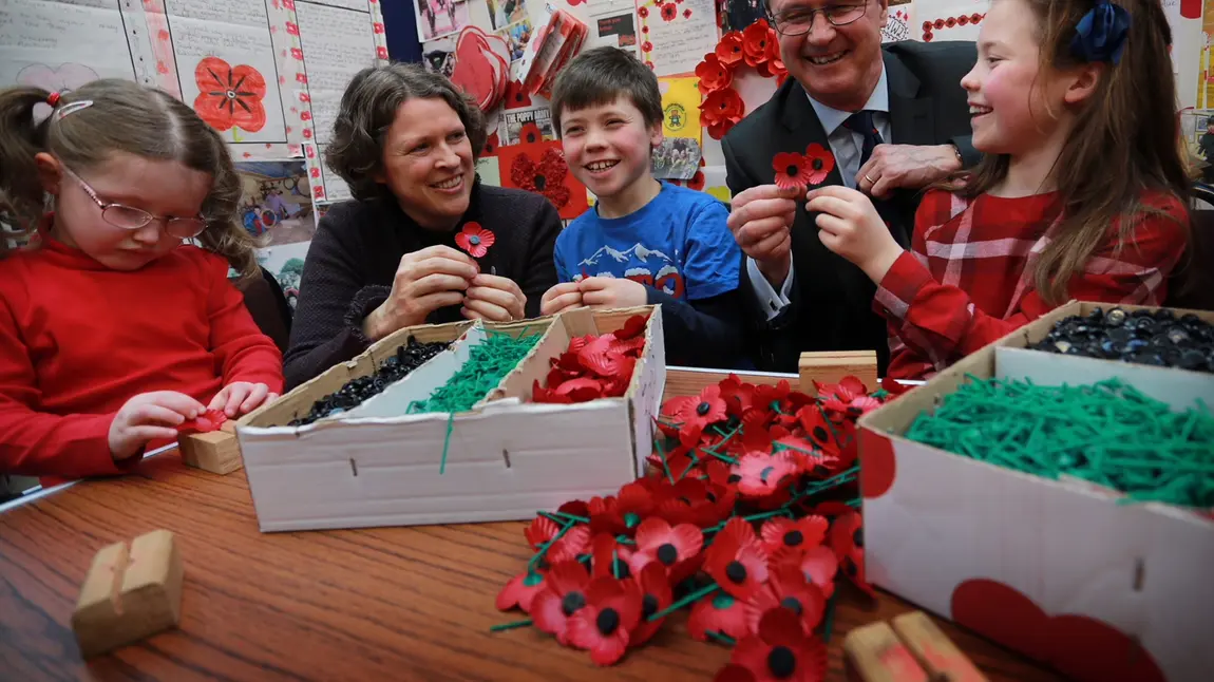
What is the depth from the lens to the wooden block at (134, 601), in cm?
58.1
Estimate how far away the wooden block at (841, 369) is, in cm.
93.7
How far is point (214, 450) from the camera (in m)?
0.958
